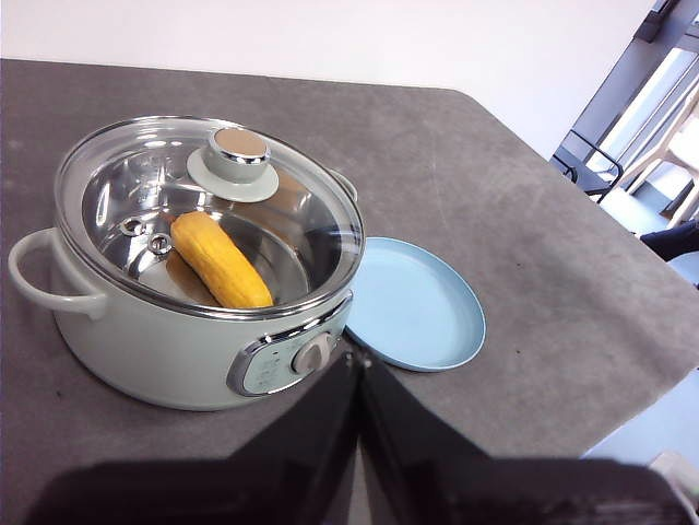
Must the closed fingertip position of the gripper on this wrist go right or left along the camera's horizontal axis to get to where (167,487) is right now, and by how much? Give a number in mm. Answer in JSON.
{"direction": "left", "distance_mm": 20}

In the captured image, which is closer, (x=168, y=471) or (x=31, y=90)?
(x=168, y=471)

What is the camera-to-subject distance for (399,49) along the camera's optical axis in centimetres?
104.8

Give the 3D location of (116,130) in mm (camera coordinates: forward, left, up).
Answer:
(423, 204, 112)

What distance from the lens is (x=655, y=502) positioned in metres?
0.052

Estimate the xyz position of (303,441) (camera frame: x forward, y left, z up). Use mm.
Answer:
(84, 9, -30)

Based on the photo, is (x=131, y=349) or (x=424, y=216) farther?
(x=424, y=216)

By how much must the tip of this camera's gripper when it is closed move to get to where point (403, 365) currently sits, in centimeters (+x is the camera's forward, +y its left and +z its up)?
(38.0, -4.8, -8.0)

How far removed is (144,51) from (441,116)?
1.941 ft

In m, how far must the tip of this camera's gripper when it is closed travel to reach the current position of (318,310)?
0.239

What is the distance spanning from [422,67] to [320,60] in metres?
0.269

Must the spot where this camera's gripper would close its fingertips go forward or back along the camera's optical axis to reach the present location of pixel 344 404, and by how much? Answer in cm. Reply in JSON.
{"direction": "back", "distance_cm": 3.2}

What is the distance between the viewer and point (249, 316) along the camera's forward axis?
13.02 inches

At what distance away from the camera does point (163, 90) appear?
76.1cm

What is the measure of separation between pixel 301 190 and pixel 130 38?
0.478 metres

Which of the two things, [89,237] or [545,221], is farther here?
[545,221]

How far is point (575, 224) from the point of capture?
35.71 inches

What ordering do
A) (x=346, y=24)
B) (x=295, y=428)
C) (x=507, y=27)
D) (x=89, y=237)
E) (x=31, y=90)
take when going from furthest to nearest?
(x=507, y=27), (x=346, y=24), (x=31, y=90), (x=89, y=237), (x=295, y=428)

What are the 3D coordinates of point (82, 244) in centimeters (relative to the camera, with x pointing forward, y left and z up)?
(32.6, 18.0, 1.2)

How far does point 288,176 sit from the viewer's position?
49.7 cm

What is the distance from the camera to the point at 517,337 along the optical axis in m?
0.624

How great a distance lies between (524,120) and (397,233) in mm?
1004

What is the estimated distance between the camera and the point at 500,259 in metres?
0.740

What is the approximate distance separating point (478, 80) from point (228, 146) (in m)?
1.047

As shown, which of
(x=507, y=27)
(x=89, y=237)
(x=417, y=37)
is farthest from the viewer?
(x=507, y=27)

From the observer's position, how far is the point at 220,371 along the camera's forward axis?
357 mm

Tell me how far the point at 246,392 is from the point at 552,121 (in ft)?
4.994
